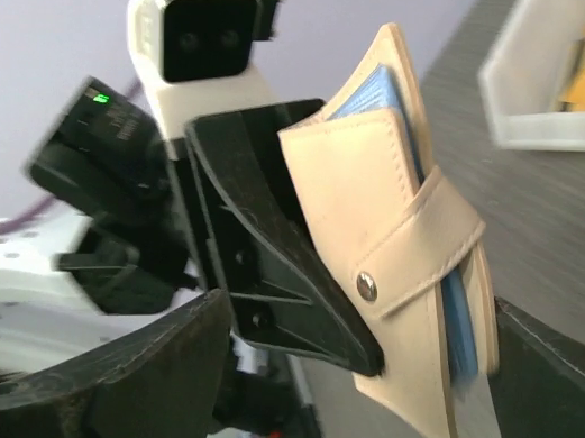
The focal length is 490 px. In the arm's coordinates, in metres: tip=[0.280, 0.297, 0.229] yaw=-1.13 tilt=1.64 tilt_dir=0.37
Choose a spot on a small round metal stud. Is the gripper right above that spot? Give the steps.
Small round metal stud: at (368, 283)
Going straight down, the gripper lands at: (384, 321)
Error right in the image ≈ 0.003 m
Error up in the image ≈ 0.009 m
Image right, in the arm's axes = (cos(yaw), sin(yaw)) = (cos(-1.13), sin(-1.13)) = (0.427, -0.904)
Image up, in the arm's axes = (-sin(yaw), cos(yaw)) = (0.904, 0.427)
Move = error right * image right + error up * image up = 0.003 * (0.427, -0.904) + 0.009 * (0.904, 0.427) = (0.009, 0.001) m
New position = tip + move = (0.280, 0.297) + (0.009, 0.001) = (0.289, 0.298) m
Distance to move = sqrt(0.009^2 + 0.001^2) = 0.009 m
Lined up (within 0.02 m)? 0.009 < 0.02, so yes
